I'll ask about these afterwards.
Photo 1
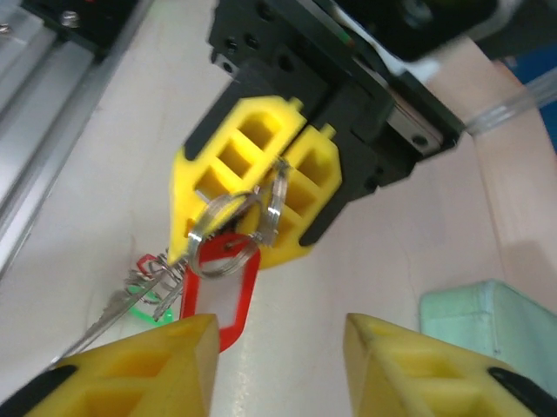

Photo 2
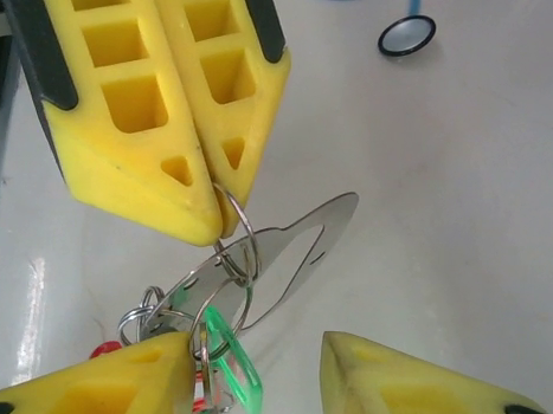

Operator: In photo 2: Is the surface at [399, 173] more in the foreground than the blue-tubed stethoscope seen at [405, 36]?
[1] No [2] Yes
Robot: [2]
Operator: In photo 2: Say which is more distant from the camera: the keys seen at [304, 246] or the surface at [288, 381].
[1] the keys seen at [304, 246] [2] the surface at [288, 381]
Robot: [1]
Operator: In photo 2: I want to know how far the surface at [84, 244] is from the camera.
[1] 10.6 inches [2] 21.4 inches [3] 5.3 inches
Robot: [1]
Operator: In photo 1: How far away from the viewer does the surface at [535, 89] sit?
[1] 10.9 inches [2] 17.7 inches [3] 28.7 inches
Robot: [3]
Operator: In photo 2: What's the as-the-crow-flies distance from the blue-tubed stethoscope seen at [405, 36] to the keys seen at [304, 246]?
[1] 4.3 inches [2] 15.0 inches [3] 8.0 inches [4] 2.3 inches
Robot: [3]
